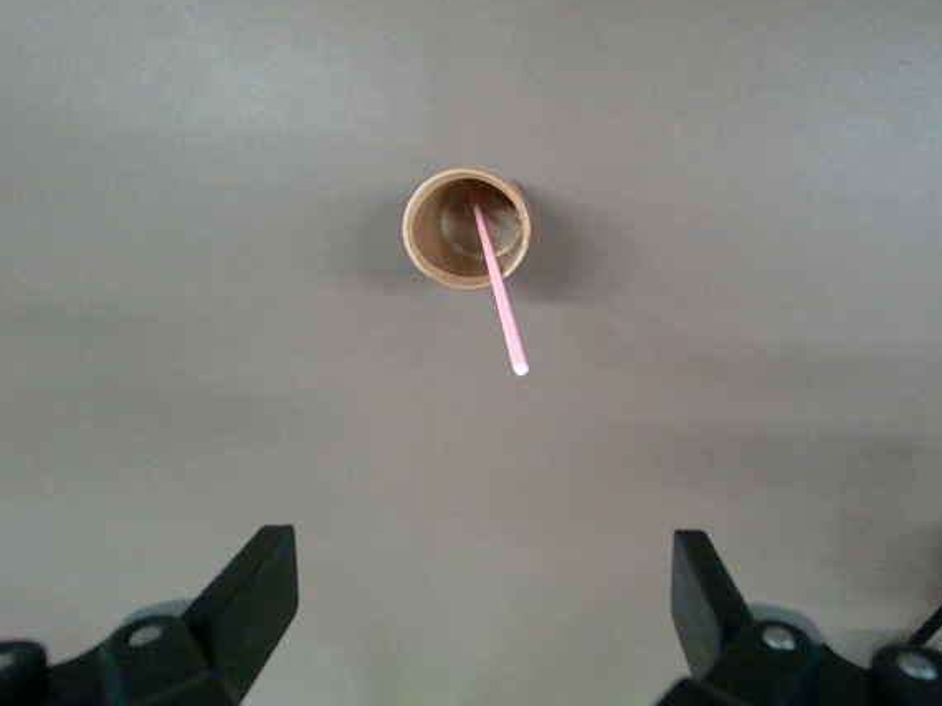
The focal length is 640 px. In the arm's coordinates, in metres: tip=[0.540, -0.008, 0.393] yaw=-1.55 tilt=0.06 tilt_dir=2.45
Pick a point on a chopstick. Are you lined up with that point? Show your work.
Chopstick: at (501, 293)
Spot straight below the gripper: (522, 366)
Gap right in the image ~ -0.015 m
Gap up in the image ~ 0.032 m
Image right, in the arm's axes = (cos(yaw), sin(yaw)) = (cos(-1.55), sin(-1.55)) = (0.021, -1.000)
Image up, in the arm's axes = (-sin(yaw), cos(yaw)) = (1.000, 0.021)
Move = gap right * image right + gap up * image up = -0.015 * (0.021, -1.000) + 0.032 * (1.000, 0.021) = (0.032, 0.016) m
Target = tip + move = (0.540, -0.008) + (0.032, 0.016) = (0.572, 0.008) m
Length of the move = sqrt(0.032**2 + 0.016**2) = 0.036 m
Lined up (within 0.02 m)? 0.036 >= 0.02, so no
